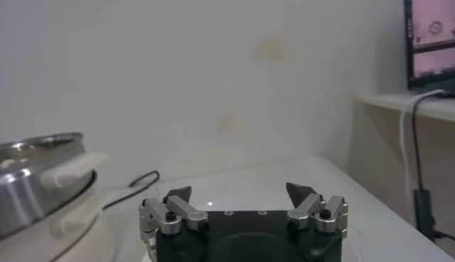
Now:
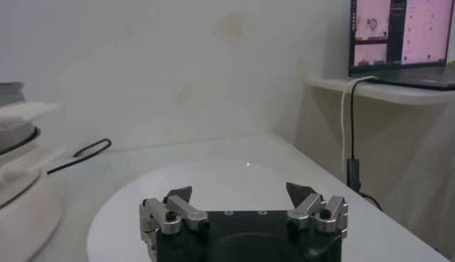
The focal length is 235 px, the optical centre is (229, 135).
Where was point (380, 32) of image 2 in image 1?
[447, 34]
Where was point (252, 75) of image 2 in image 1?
[295, 98]
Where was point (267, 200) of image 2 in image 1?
hidden
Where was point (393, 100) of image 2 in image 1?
out of view
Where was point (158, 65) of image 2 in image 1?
[200, 97]
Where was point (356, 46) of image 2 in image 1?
[415, 55]
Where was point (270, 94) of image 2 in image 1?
[316, 115]
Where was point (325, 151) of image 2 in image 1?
[386, 173]
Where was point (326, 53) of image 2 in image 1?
[378, 65]
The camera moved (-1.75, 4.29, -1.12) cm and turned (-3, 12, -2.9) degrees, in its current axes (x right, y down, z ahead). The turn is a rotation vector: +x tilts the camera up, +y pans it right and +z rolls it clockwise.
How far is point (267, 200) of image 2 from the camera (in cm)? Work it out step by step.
Match in image 1: hidden, so can't triangulate
Depth: about 40.2 cm
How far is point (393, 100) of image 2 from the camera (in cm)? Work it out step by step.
Match in image 1: out of view, so can't triangulate
Depth: about 44.7 cm
